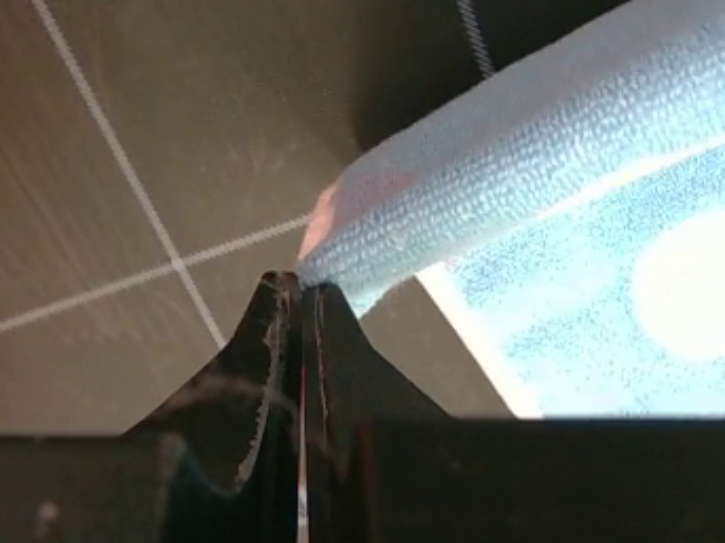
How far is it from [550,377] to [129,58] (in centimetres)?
15.4

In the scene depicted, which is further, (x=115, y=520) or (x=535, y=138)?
(x=535, y=138)

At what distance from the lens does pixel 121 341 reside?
0.869 ft

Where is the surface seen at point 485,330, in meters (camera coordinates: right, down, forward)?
(0.036, 0.017, 0.248)

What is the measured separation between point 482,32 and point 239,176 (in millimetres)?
78

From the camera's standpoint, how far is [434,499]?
33mm

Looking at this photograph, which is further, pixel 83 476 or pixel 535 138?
pixel 535 138

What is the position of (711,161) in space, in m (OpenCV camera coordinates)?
(0.092, -0.029, 0.221)

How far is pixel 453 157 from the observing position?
14.7 centimetres

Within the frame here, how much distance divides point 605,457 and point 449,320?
213 mm

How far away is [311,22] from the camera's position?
213 millimetres

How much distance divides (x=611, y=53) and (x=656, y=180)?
0.09m

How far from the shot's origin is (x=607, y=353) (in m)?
0.25

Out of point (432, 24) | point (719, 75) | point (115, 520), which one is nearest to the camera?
point (115, 520)

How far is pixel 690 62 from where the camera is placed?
0.452 feet

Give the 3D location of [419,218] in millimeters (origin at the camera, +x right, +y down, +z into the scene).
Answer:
(10, -9, 146)

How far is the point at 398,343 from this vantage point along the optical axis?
26.2 centimetres

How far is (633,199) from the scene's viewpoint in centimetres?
22.7

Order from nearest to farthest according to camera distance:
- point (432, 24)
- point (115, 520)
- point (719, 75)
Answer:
point (115, 520)
point (719, 75)
point (432, 24)

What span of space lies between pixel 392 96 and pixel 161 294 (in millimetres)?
95

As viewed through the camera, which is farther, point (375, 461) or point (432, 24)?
point (432, 24)

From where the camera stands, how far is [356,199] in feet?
0.50

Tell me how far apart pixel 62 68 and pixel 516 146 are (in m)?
0.14
